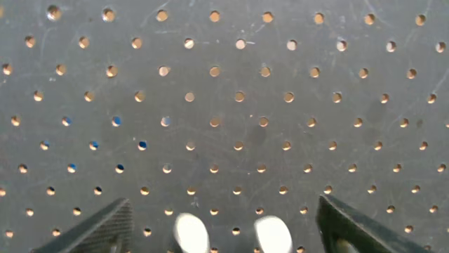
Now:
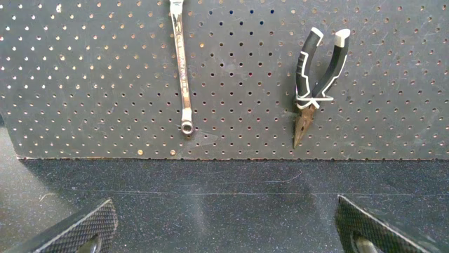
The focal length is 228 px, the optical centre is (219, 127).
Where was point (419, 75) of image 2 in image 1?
out of view
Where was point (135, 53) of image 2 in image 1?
out of view
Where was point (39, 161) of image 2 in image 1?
out of view
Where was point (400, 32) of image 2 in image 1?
[400, 211]
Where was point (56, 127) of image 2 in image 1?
out of view
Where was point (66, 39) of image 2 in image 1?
out of view
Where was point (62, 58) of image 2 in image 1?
out of view
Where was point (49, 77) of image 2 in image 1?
out of view
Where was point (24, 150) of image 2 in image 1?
out of view
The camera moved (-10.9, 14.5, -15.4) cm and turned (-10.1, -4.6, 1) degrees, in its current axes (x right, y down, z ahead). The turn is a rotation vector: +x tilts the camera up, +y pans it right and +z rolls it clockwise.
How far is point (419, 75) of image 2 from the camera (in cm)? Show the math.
Match in image 1: out of view, so can't triangulate
Depth by eye ≈ 30.4 cm
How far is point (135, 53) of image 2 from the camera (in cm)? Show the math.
Match in image 1: out of view, so can't triangulate
Depth by eye ≈ 31.0 cm
